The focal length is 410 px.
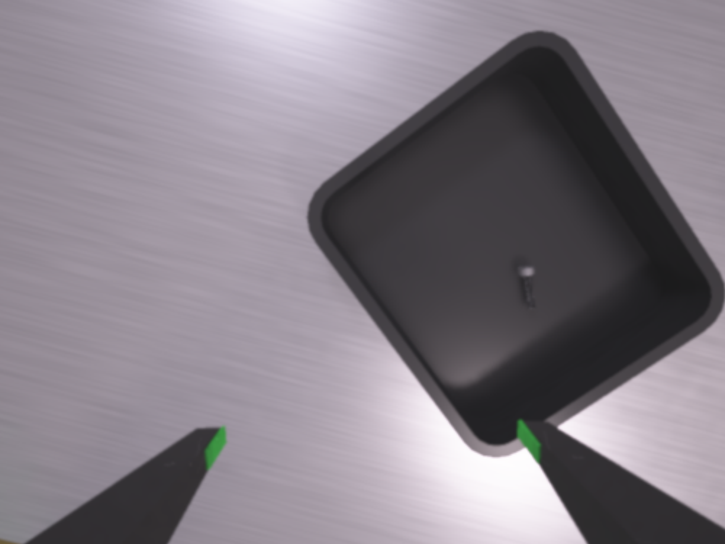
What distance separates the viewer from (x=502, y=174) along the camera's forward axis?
0.243 m

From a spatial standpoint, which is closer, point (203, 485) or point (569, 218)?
point (569, 218)

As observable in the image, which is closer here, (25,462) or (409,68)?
(409,68)

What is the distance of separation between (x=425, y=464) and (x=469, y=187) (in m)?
0.180

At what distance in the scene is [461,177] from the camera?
0.798 ft

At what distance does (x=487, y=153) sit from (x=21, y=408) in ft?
1.118

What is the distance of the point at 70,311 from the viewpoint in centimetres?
25.9

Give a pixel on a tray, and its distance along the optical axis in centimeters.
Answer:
(500, 215), 24.5 centimeters

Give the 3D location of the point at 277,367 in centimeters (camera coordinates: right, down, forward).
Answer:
(-5.5, 6.2, 26.2)

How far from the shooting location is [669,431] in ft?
0.861

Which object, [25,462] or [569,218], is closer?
[569,218]

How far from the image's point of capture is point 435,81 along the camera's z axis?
9.46 inches

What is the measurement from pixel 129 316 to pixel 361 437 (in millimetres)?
168

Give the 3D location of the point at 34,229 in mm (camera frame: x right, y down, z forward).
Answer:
(-206, -26, 254)

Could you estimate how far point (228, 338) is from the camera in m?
0.260

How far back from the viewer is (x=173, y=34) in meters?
0.239

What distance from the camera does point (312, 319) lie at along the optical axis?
25.8cm

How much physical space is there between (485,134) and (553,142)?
4.0 centimetres
